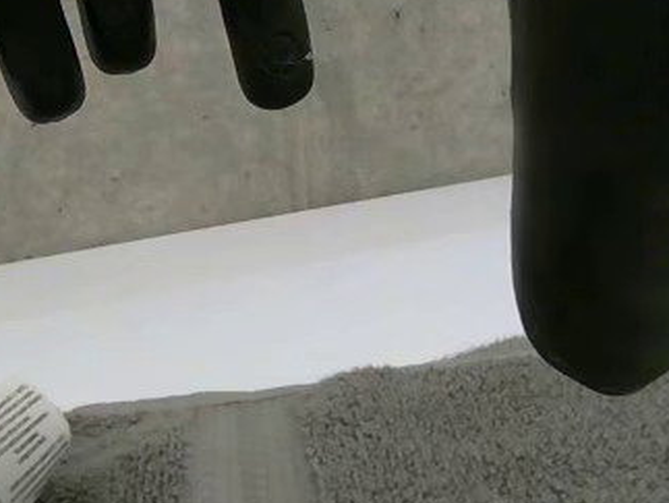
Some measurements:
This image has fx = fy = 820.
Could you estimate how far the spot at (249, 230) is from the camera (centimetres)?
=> 63.2
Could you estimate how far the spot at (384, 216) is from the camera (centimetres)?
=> 64.5
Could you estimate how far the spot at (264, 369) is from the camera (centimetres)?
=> 35.6
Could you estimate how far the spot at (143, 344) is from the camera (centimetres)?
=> 39.3
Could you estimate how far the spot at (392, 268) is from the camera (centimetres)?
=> 49.8
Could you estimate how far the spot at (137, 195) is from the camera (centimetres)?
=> 62.0
